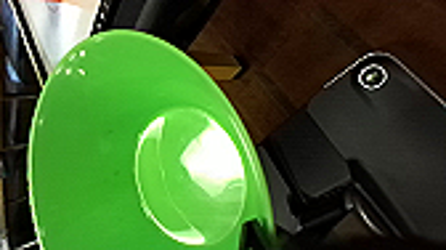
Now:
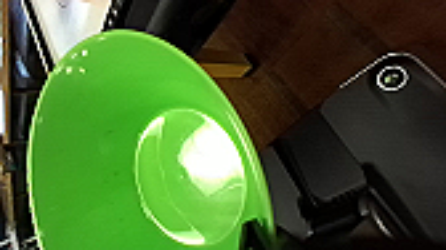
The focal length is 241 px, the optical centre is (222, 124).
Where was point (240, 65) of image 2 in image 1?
[230, 67]
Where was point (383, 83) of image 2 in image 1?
[365, 82]
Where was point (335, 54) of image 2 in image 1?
[322, 55]
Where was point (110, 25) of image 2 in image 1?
[99, 28]
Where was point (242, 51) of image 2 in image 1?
[232, 54]
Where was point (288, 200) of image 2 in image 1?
[278, 198]
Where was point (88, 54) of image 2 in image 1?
moved
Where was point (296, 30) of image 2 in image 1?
[283, 32]
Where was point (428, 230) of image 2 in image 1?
[410, 221]
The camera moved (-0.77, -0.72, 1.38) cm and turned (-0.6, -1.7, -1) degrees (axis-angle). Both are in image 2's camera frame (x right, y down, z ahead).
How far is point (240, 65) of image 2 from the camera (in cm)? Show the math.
Same point in image 1: (230, 67)
Lens distortion: small
Without the rotation = (230, 67) rotated by (0.6, 1.7, 1) degrees = (238, 64)
Shift in x = 238 - 240 = -2 px, too small to triangulate
Depth ≈ 98.3 cm
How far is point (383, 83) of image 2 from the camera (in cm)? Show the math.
Same point in image 1: (365, 82)
Lens distortion: small
Without the rotation = (365, 82) rotated by (0.6, 1.7, 1) degrees = (376, 81)
Shift in x = 376 - 383 = -7 px, too small to triangulate
Depth ≈ 52.8 cm
